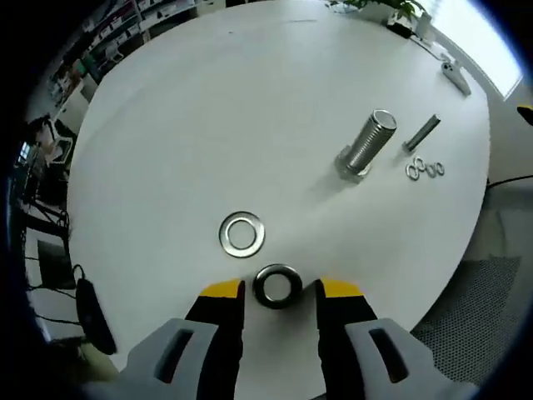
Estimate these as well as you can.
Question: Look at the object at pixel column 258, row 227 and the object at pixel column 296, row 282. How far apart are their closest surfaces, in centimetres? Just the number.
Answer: 1.3

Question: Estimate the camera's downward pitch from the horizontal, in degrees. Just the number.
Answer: 73

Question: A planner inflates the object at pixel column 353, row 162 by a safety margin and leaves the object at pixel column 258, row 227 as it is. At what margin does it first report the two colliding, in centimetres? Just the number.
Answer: 8.0

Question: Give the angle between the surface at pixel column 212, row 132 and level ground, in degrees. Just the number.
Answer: 0

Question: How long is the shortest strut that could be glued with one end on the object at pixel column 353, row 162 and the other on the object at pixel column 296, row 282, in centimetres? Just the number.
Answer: 8.8

